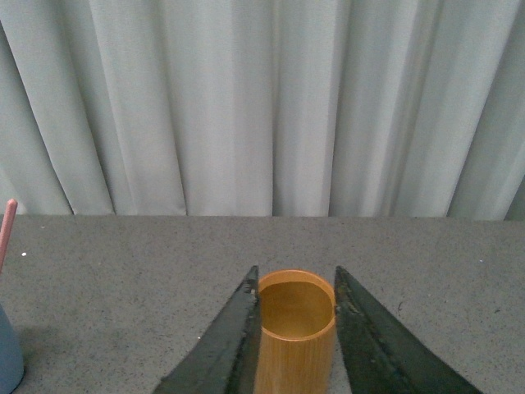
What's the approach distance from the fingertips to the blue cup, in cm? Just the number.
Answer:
12.7
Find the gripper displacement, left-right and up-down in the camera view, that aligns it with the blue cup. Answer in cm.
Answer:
left: 27.0, down: 26.1
